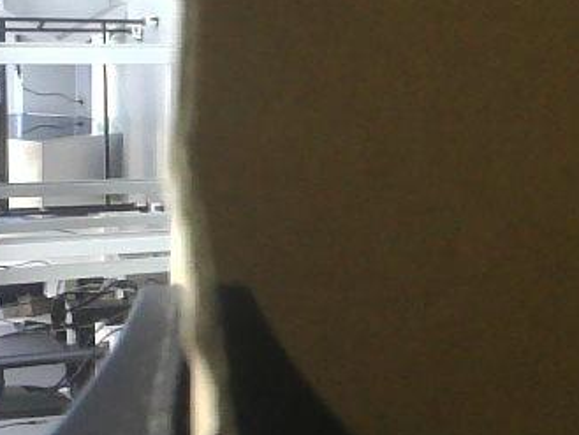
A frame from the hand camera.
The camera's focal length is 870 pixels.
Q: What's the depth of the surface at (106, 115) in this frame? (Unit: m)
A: 4.441 metres
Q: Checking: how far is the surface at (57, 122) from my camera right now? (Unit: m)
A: 4.333 metres
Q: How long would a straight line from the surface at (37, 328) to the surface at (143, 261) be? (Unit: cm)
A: 48.5 centimetres
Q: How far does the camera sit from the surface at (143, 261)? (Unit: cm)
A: 291.4 centimetres
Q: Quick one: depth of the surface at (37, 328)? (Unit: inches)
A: 120.2 inches
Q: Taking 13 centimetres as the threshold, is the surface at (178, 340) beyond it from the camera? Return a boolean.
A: False
